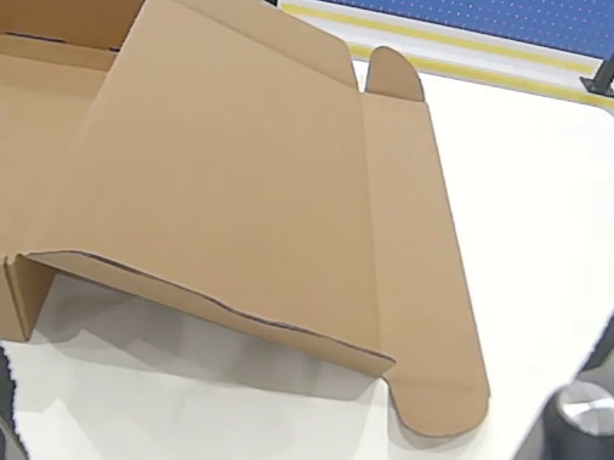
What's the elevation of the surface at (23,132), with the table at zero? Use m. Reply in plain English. It's 0.000 m up.
